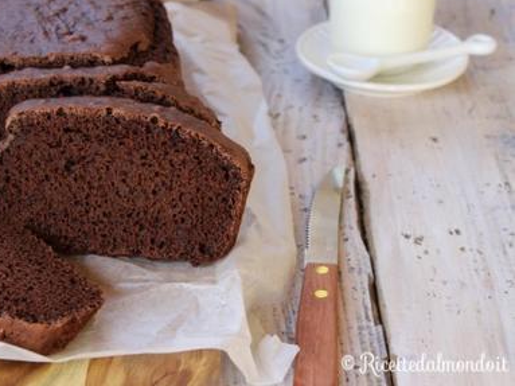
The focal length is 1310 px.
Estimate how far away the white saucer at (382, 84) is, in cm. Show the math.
Endpoints: (296, 55), (469, 63)
Actual size: about 11.3 cm
Size in the image = sqrt((469 - 296)^2 + (63 - 55)^2) = 173 px
Distance from the camera = focal length * actual size / size in the image = 1310 * 11.3 / 173 = 85.6 cm
